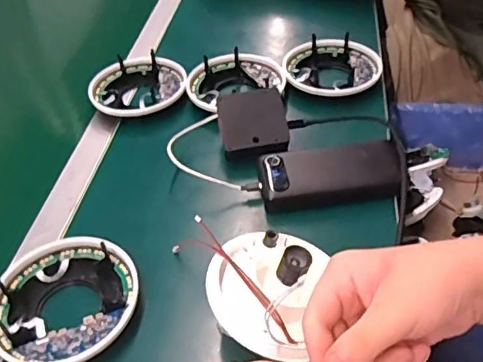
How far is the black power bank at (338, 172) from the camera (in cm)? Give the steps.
Opposite edges: (260, 183), (400, 165)
Actual span ≈ 15.5 cm
Span in pixels = √((400 - 260)² + (183 - 165)²) = 141 px
Focal length ≈ 520 px
Depth = focal length · actual span / span in pixels = 520 · 15.5 / 141 = 57.2 cm
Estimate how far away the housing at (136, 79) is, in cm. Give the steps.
Opposite edges: (87, 93), (186, 76)
Actual span ≈ 14.0 cm
Span in pixels = √((186 - 87)² + (93 - 76)²) = 100 px
Depth = focal length · actual span / span in pixels = 520 · 14.0 / 100 = 72.8 cm
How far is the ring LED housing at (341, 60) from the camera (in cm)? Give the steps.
Opposite edges: (282, 67), (382, 63)
Actual span ≈ 13.9 cm
Span in pixels = √((382 - 282)² + (67 - 63)²) = 100 px
Depth = focal length · actual span / span in pixels = 520 · 13.9 / 100 = 72.3 cm
